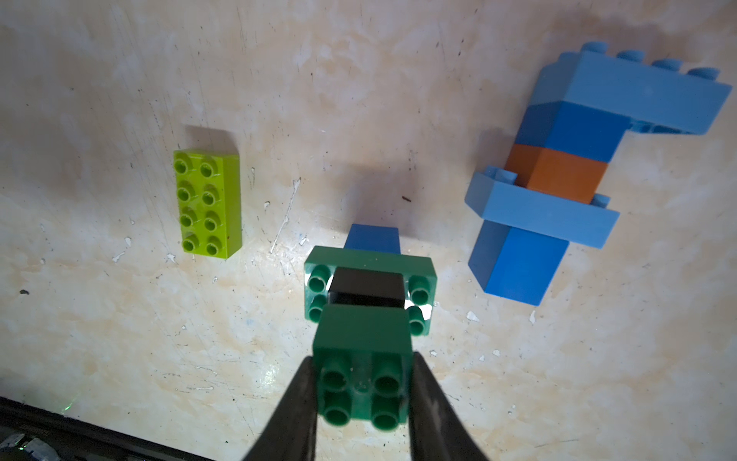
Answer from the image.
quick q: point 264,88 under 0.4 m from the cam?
Yes.
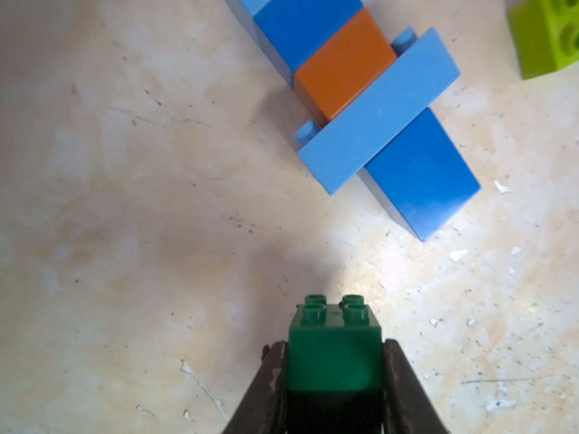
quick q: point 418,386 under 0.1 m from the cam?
Yes.
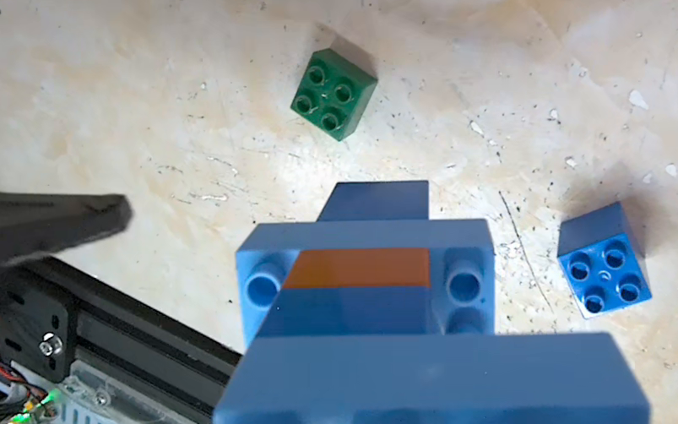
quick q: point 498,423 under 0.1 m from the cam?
Yes.
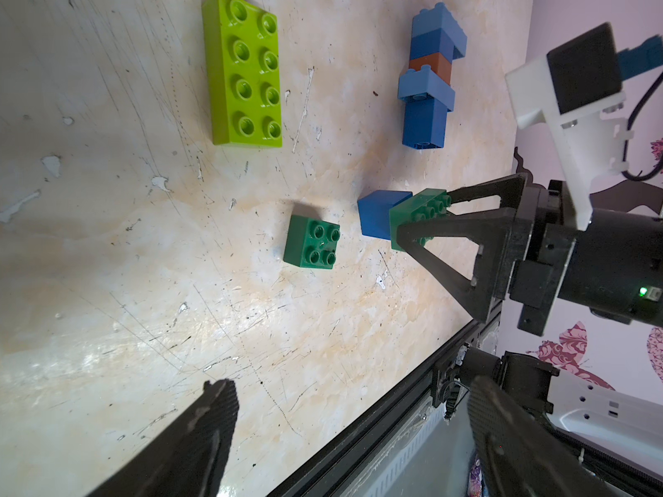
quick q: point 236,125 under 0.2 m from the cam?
Yes.
